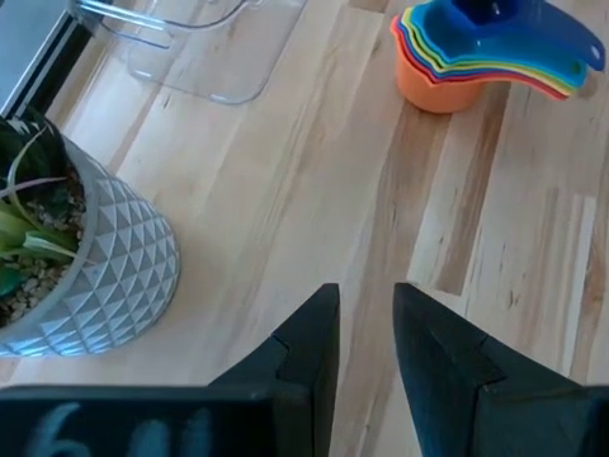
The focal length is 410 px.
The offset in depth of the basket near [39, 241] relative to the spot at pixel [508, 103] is -17.8 cm.
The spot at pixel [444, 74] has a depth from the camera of 30.1 cm.
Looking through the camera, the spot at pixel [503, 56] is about 29.5 cm away.
